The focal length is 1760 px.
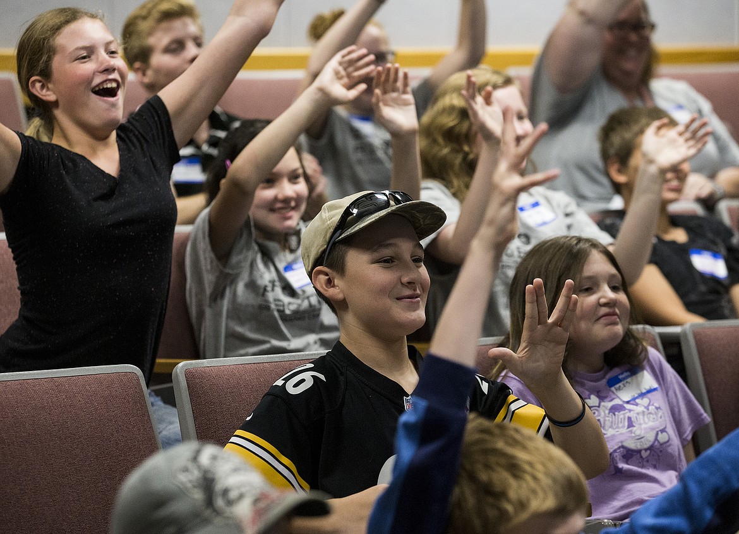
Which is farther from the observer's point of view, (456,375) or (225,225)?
(225,225)

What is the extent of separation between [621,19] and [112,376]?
13.8ft

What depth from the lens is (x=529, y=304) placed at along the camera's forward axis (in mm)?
2758

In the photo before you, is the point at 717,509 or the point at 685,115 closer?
the point at 717,509

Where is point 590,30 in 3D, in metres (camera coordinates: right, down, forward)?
(0.80, -0.86, 6.38)

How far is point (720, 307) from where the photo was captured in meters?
5.36

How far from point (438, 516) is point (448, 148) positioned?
129 inches

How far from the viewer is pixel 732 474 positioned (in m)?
1.98

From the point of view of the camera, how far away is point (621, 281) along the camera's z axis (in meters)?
3.86

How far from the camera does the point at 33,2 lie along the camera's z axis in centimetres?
716

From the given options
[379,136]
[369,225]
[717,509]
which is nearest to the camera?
[717,509]

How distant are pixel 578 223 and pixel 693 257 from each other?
1.46 feet

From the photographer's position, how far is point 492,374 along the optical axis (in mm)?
3531

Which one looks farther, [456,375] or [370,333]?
[370,333]

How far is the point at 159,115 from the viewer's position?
3.97 m

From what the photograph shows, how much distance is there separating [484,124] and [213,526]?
8.70 feet

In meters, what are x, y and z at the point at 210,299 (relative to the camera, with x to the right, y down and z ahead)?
(-0.40, 0.08, 4.44)

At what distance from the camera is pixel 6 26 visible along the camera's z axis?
7.34 m

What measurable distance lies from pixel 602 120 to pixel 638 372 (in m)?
2.99

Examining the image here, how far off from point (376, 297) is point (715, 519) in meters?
1.08

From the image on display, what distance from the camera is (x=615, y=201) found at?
6109 mm

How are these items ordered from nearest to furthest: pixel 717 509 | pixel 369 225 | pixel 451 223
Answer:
1. pixel 717 509
2. pixel 369 225
3. pixel 451 223

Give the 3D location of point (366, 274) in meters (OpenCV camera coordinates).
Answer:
(-0.01, 0.01, 3.00)
